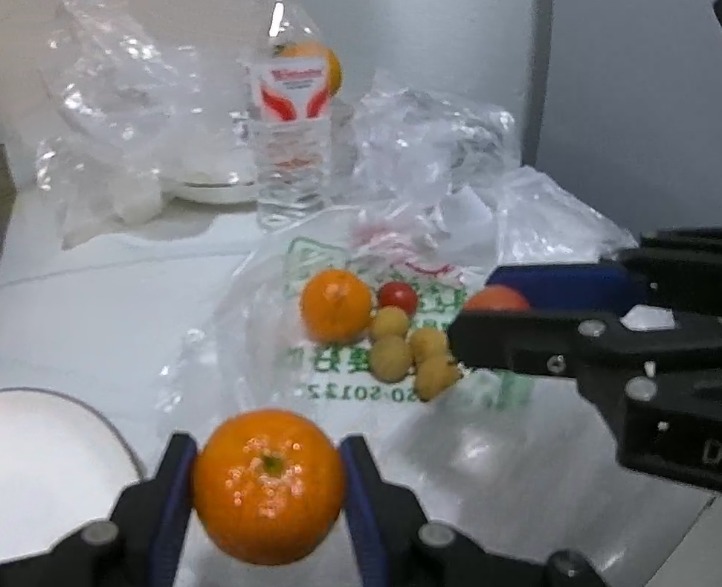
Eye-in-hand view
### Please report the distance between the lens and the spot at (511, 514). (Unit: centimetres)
20

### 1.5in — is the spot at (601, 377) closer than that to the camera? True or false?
False

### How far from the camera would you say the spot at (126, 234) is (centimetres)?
39

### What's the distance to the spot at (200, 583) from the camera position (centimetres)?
15

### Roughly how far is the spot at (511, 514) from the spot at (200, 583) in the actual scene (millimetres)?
149

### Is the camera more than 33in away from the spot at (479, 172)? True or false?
False

